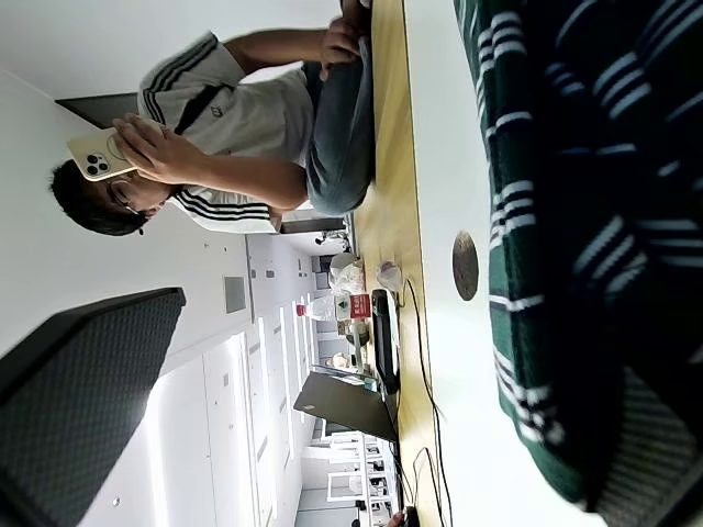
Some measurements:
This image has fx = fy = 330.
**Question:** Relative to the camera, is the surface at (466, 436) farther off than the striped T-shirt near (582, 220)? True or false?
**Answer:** True.

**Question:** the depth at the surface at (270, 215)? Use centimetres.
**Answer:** Approximately 87 cm.

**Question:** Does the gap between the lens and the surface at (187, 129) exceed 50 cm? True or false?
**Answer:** True.

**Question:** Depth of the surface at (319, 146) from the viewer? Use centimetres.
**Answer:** Approximately 77 cm.

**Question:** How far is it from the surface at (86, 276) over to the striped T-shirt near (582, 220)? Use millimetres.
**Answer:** Approximately 2840 mm.

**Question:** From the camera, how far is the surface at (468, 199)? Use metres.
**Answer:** Approximately 0.22 m.

